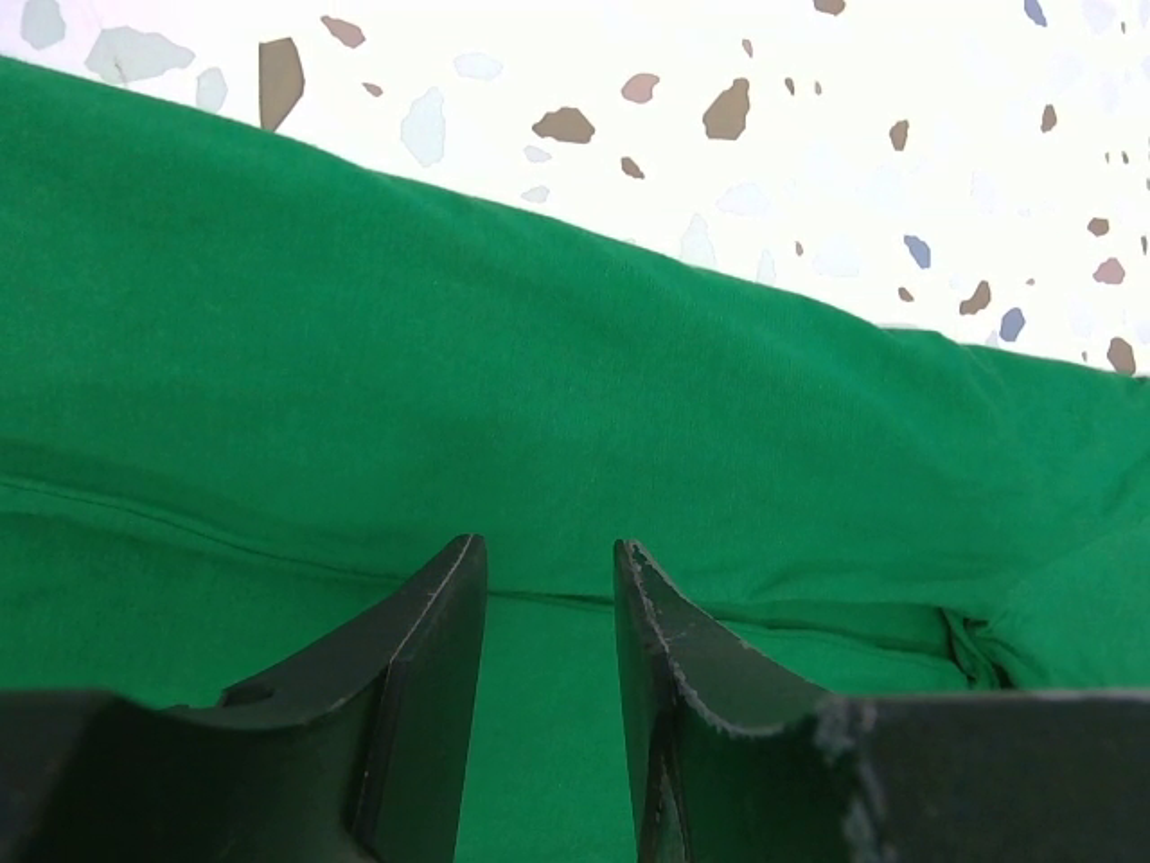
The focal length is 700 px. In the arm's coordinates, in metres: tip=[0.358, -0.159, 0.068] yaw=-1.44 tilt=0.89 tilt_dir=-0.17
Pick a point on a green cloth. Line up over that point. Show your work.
Green cloth: pixel (293, 367)
Going straight down, the gripper lands at: (490, 523)
Offset right in the picture ~ -0.052 m
Offset up in the picture ~ 0.042 m
Picture right, in the arm's axes = (cos(yaw), sin(yaw)) = (cos(-1.44), sin(-1.44)) = (0.130, -0.991)
Picture up, in the arm's axes = (-sin(yaw), cos(yaw)) = (0.991, 0.130)
Move = offset right * picture right + offset up * picture up = -0.052 * (0.130, -0.991) + 0.042 * (0.991, 0.130) = (0.035, 0.057) m
Target = tip + move = (0.358, -0.159) + (0.035, 0.057) = (0.393, -0.102) m
Length of the move = sqrt(0.035**2 + 0.057**2) = 0.067 m
Lined up before the move (within 0.02 m)? 0.067 >= 0.02, so no
